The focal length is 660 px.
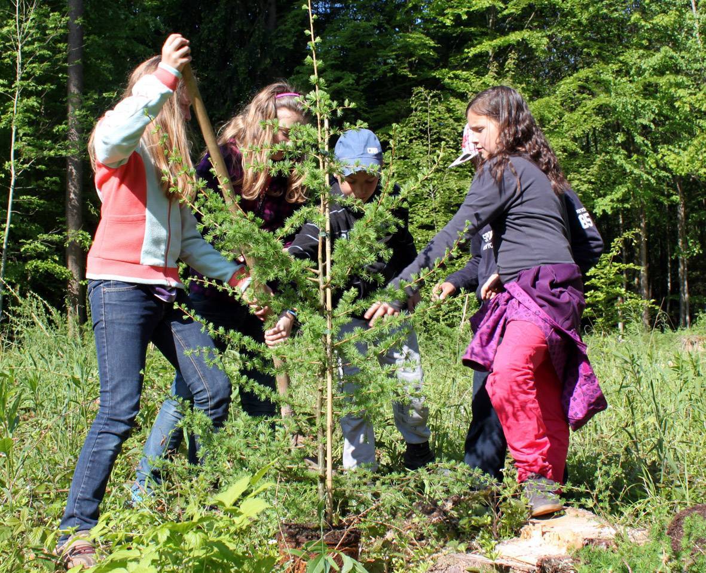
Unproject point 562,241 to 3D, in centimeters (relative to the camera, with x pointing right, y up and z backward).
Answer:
(87, 19, -276)

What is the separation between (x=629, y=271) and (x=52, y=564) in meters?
21.3

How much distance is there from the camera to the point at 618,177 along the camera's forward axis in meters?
16.5

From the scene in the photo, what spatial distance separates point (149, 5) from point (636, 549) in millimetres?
15101

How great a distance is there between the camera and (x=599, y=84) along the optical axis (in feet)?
54.6

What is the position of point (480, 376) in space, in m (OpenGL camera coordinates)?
(0.61, -0.43, -3.13)

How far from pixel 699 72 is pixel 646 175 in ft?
9.19

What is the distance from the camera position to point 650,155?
631 inches

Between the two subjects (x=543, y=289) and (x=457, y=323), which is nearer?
(x=543, y=289)

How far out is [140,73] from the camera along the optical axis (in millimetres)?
2723

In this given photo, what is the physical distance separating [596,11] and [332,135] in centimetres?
1647

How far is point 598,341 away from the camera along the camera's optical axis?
675 centimetres

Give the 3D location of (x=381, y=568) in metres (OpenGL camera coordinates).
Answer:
(0.10, -0.97, -2.28)

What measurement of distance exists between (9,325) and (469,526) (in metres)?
5.24

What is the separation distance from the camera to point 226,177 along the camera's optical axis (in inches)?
90.6

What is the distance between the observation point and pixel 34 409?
13.0 feet

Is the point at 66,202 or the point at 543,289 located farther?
the point at 66,202

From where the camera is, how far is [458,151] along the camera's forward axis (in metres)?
11.9

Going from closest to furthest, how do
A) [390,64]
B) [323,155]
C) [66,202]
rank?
[323,155] → [66,202] → [390,64]

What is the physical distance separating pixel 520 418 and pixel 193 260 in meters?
1.51

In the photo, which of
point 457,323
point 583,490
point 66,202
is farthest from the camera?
point 66,202

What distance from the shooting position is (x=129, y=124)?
2.27 metres

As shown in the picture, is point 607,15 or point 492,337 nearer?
point 492,337
